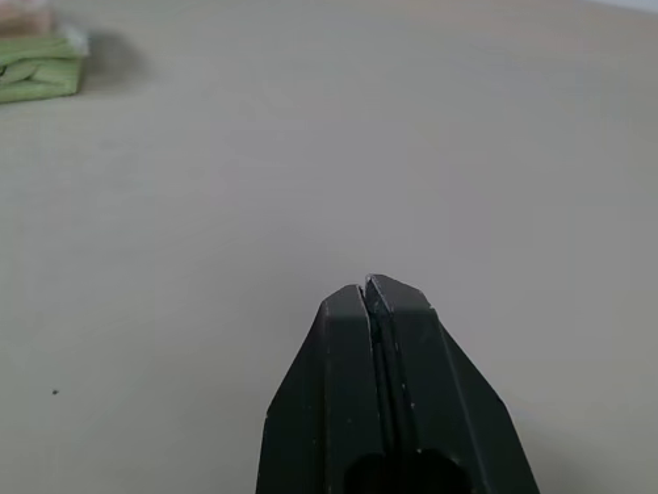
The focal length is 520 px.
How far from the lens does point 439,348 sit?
0.228ft

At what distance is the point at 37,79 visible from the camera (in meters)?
0.378

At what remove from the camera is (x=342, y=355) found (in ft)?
0.226

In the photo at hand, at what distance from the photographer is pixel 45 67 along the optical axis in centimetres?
37.8

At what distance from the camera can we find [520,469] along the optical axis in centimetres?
5.9

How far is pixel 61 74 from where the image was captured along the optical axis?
1.255 ft

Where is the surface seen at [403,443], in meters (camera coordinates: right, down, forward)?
(0.009, 0.023, 0.060)

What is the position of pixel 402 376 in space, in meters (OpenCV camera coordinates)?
(0.009, 0.016, 0.066)

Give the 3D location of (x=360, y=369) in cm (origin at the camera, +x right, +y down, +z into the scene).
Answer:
(0.4, 1.6, 6.7)

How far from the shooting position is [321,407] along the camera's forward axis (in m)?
0.064

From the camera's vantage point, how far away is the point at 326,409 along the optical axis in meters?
0.062

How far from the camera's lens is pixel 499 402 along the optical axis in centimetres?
6.6
